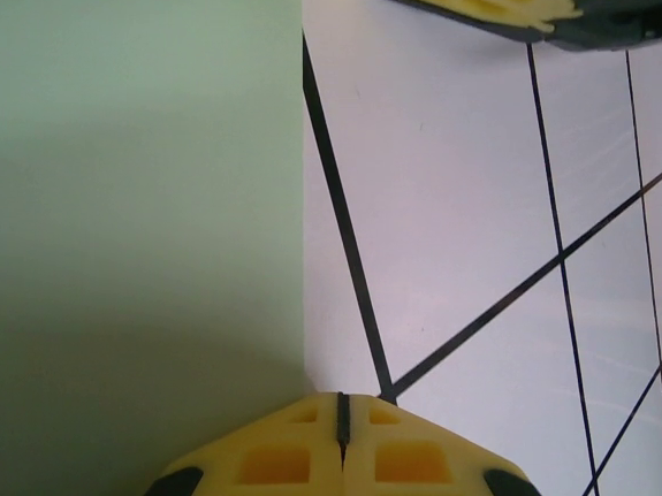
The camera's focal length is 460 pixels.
The estimated depth of pixel column 375, row 407 from the camera is 83 millimetres.
Along the camera's viewing axis, pixel column 132, row 439 is 72 millimetres out.
The 3D distance between pixel column 375, row 407 and pixel column 77, row 105 comes to 70 millimetres.
Along the camera's viewing axis, pixel column 504, row 210 is 144 millimetres out.
In this photo, of pixel column 358, row 102 and pixel column 31, row 208, the one closer to the camera is pixel column 31, row 208.
The camera is separated from pixel column 179, row 305 by 77 millimetres.
A straight line from pixel column 31, row 208 to pixel column 132, row 439 would be 38 millimetres long.
